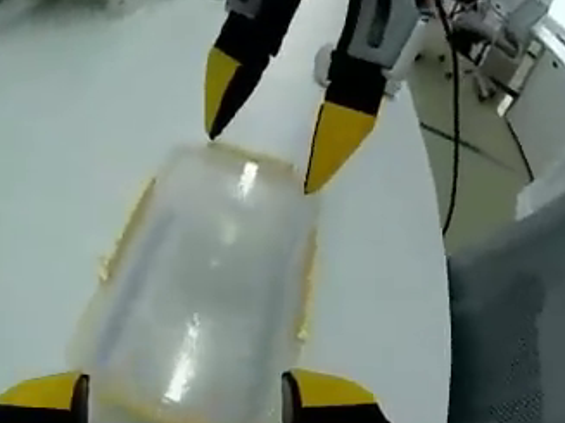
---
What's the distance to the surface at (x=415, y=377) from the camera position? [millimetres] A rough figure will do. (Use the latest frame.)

260

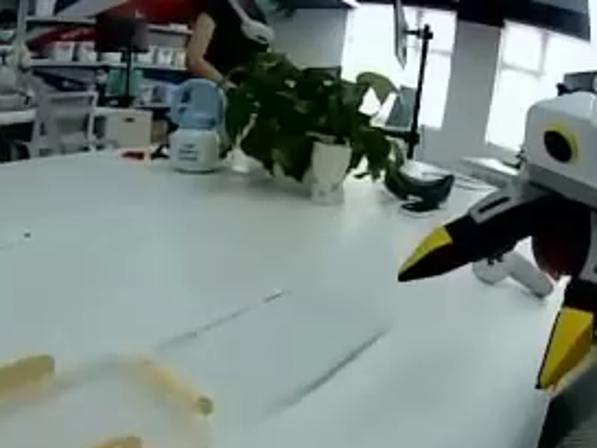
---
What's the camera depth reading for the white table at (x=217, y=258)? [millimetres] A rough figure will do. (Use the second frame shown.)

533

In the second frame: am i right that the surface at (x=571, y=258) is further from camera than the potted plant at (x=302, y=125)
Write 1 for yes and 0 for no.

0

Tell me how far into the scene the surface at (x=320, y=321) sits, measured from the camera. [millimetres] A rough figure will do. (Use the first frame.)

268

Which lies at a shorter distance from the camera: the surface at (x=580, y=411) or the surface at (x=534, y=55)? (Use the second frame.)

surface at (x=580, y=411)

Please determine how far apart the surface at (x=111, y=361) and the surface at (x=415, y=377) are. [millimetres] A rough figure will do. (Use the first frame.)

228

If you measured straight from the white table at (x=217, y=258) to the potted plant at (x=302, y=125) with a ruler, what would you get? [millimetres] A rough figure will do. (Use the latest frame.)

423

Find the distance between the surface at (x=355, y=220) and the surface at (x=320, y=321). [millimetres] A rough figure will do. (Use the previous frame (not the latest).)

111

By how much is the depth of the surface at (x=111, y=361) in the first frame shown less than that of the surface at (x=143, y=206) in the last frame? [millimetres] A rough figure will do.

505

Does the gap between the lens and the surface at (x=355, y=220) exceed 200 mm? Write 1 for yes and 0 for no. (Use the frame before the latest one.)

1

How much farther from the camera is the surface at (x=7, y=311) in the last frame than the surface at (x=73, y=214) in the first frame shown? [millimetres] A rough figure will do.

85

